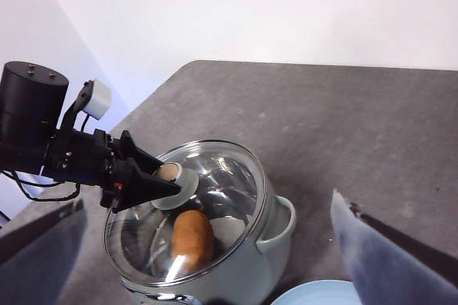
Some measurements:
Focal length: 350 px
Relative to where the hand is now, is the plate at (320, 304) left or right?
Right!
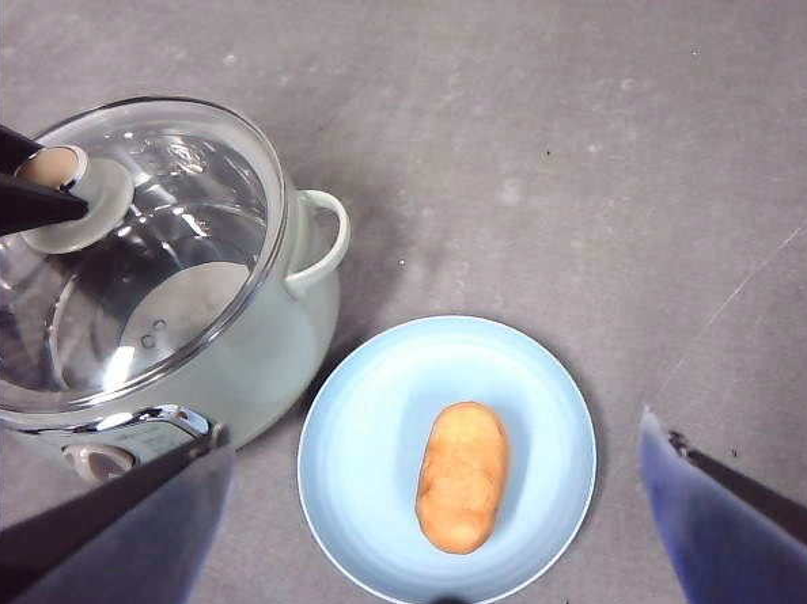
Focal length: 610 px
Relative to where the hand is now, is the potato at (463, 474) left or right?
Right!
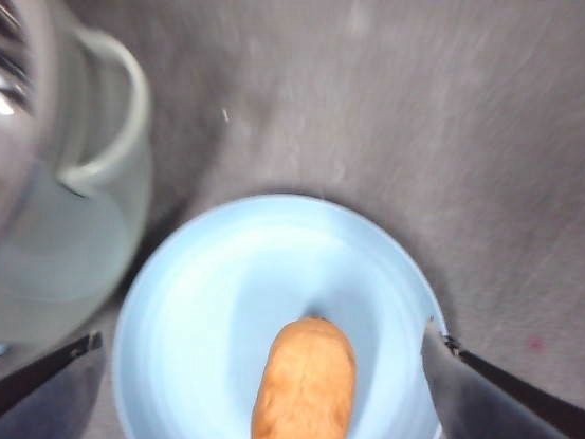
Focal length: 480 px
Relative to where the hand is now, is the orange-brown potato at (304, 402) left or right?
Right!
